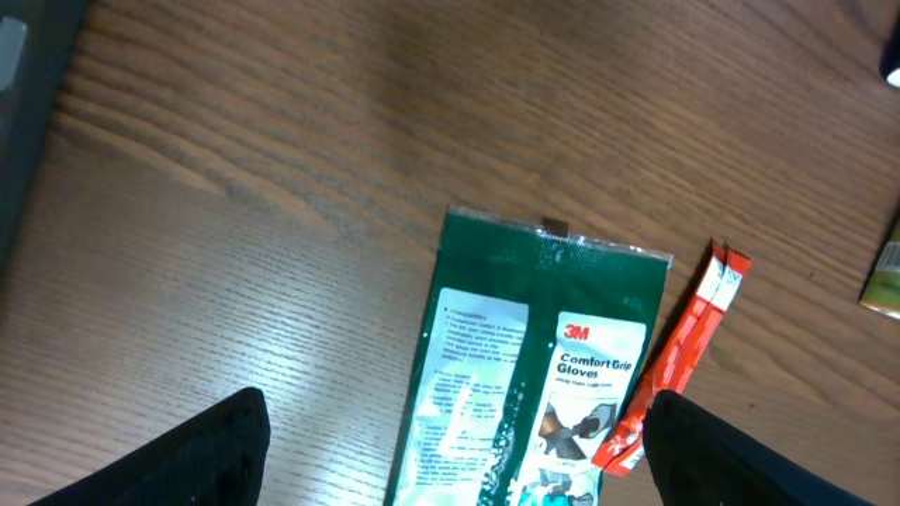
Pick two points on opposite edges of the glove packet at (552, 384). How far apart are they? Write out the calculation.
True size ~ 13.1 cm
Endpoints: (416, 355), (627, 401)
Size in the image = sqrt((627 - 416)**2 + (401 - 355)**2) = 216 px
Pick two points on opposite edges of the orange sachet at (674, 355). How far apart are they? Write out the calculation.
True size ~ 15.6 cm
Endpoints: (610, 472), (733, 249)
Size in the image = sqrt((733 - 610)**2 + (472 - 249)**2) = 255 px
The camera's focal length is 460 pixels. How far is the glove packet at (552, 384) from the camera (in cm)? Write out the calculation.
Depth = focal length * true size / size in the image = 460 * 13.1 / 216 = 27.9 cm
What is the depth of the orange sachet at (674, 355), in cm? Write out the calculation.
Depth = focal length * true size / size in the image = 460 * 15.6 / 255 = 28.1 cm
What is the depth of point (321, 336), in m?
0.251
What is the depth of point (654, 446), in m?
0.090
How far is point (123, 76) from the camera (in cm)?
21.6
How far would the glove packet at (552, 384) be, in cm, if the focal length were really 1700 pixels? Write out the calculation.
Depth = focal length * true size / size in the image = 1700 * 13.1 / 216 = 103.1 cm
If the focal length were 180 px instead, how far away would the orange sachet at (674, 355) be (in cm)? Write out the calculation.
Depth = focal length * true size / size in the image = 180 * 15.6 / 255 = 11.0 cm
